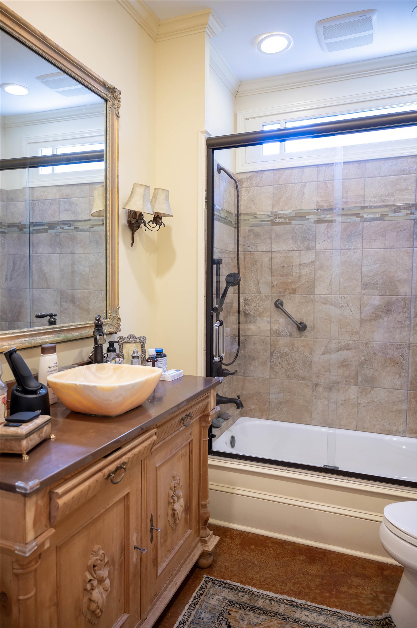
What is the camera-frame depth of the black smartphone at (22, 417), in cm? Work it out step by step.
Edges: (5, 423), (40, 411)
True size across the view ≈ 9.5 cm
Size in pixels = √((40 - 5)² + (423 - 411)²) = 37 px
Focal length ≈ 400 px
Distance = focal length × true size / size in pixels = 400 × 9.5 / 37 = 102.7 cm
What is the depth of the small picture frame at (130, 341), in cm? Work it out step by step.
Edges: (129, 334), (129, 363)
True size across the view ≈ 14.6 cm
Size in pixels = 363 - 334 = 29 px
Distance = focal length × true size / size in pixels = 400 × 14.6 / 29 = 201.4 cm
